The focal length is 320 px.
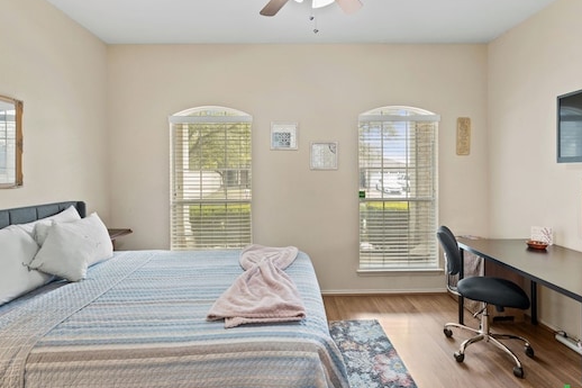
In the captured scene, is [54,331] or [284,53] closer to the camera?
[54,331]

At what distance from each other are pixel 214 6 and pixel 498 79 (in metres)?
3.11

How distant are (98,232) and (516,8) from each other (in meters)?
4.21

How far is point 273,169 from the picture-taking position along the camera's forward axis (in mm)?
3750

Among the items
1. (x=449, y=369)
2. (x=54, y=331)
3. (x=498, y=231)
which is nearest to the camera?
(x=54, y=331)

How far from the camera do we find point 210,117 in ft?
12.1

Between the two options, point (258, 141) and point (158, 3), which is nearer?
point (158, 3)

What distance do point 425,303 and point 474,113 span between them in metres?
2.25

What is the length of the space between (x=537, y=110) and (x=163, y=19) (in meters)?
3.68

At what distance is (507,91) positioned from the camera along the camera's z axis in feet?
11.1

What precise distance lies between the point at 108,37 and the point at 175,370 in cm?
353

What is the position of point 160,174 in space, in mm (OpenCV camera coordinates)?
(-1515, -227, 3777)

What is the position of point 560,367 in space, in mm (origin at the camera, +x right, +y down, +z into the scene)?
(1983, 1269, 2416)

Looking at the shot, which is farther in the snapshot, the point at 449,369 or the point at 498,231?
the point at 498,231

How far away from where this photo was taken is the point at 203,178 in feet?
12.5

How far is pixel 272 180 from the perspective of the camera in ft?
12.3

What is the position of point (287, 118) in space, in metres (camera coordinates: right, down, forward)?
(-0.04, -0.88, 3.71)

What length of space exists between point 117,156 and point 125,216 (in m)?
0.70

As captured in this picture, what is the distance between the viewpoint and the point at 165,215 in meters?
3.81

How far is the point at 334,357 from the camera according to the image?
1561mm

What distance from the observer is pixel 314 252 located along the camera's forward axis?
12.5 ft

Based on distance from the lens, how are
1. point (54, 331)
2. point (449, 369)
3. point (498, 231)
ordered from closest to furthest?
point (54, 331) → point (449, 369) → point (498, 231)

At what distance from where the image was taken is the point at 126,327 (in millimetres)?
1649
